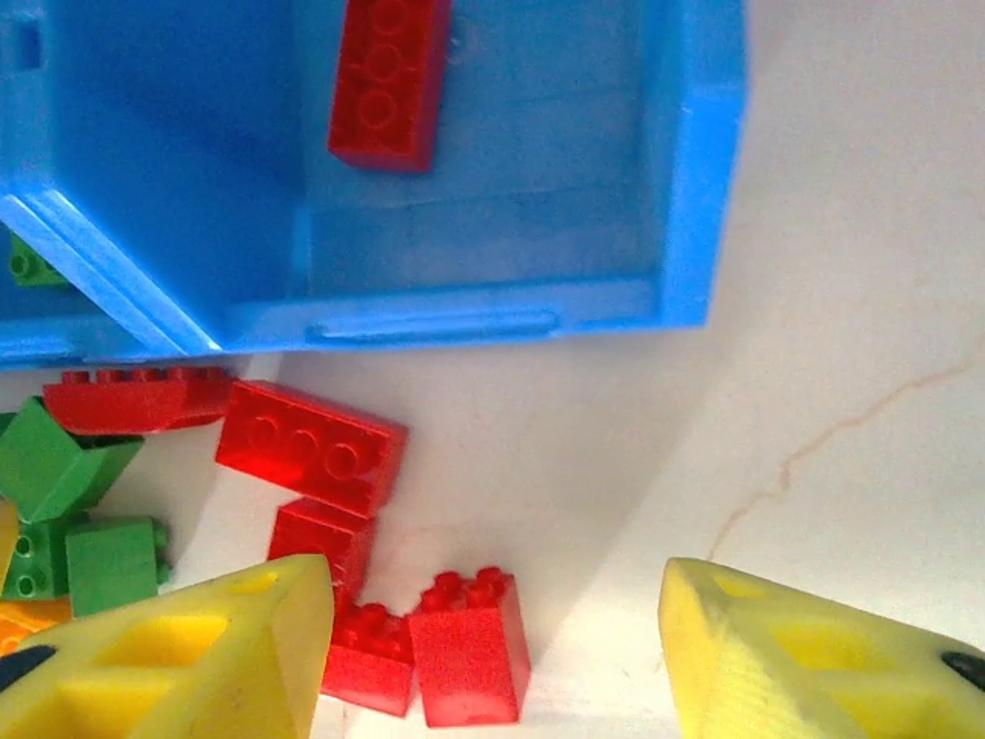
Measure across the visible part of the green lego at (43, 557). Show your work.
True span ≈ 3.1 cm
Edges: (32, 599), (54, 519)
Span in the image = sqrt((54 - 32)^2 + (599 - 519)^2) = 83 px
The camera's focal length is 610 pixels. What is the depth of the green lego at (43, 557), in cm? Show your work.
Distance from the camera = focal length * true span / span in the image = 610 * 3.1 / 83 = 22.8 cm
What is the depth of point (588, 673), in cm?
21.9
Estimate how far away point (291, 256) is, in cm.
22.5
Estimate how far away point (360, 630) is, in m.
0.210
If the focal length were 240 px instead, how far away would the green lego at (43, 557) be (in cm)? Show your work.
Distance from the camera = focal length * true span / span in the image = 240 * 3.1 / 83 = 9.0 cm
